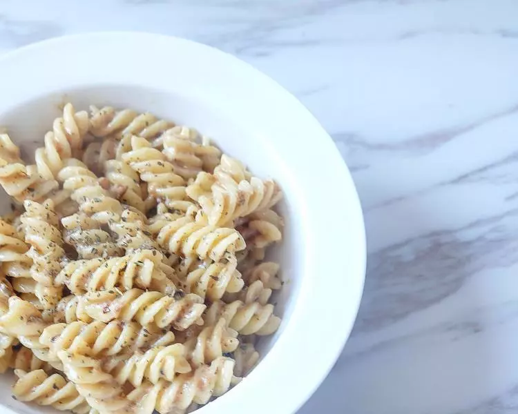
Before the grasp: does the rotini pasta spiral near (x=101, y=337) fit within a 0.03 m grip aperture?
Yes.

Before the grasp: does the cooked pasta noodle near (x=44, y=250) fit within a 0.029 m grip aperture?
Yes.

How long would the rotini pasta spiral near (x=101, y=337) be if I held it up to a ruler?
0.046 m.

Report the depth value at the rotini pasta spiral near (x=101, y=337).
0.360 m.

